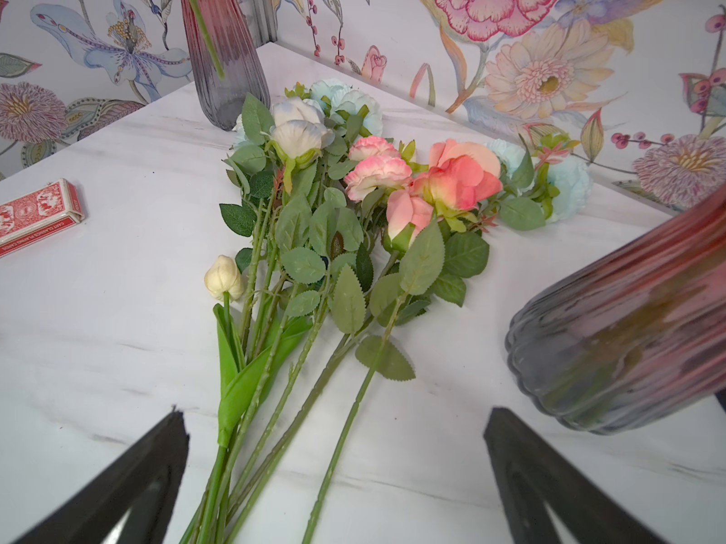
**Question:** Tell me how far into the scene point (x=291, y=157) sits, measured from the camera. Use a full sentence.
**Answer:** The range from the camera to point (x=291, y=157) is 313 mm.

**Question:** What's the distance to point (x=568, y=435) from the camera position? Use a full sentence.
**Answer:** Point (x=568, y=435) is at a depth of 259 mm.

**Question:** Who's farther from the camera here, point (x=536, y=226) or the smoky purple vase at (x=222, y=65)? Use a full sentence.
**Answer:** As for point (x=536, y=226) and the smoky purple vase at (x=222, y=65), the farther away is the smoky purple vase at (x=222, y=65).

**Question:** Give me the depth of point (x=478, y=247). Use a full sentence.
**Answer:** The distance from the camera to point (x=478, y=247) is 307 mm.

